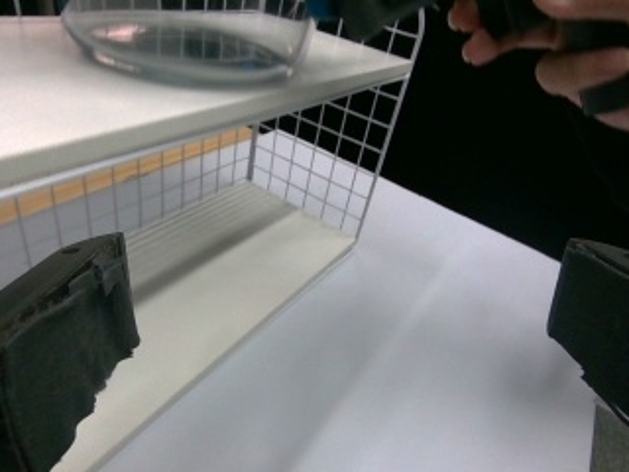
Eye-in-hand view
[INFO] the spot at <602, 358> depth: 78 mm
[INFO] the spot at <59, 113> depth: 148 mm
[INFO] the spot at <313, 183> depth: 557 mm
